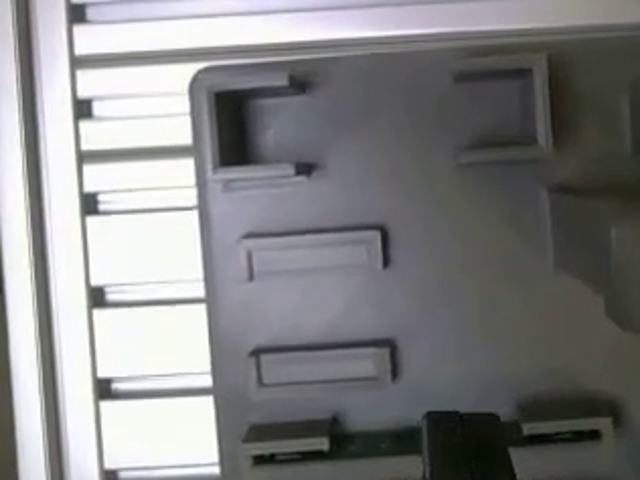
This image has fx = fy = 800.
Depth reading at the grey tray at (424,286)?
Answer:
Depth: 12.8 in.
distance from camera to the point at (541,15)?
Answer:
The point at (541,15) sits about 12.5 in away.
Say the depth of the point at (430,179).
Answer:
I'd estimate 12.6 in.
distance camera the point at (156,270)
Answer:
I'd say 13.6 in.
How much distance lies between the grey tray at (424,286) and the point at (156,270), point to point?
Answer:
Somewhere around 4.5 in.
I want to know how far the point at (333,82) is from the camera.
Answer:
About 12.7 in.
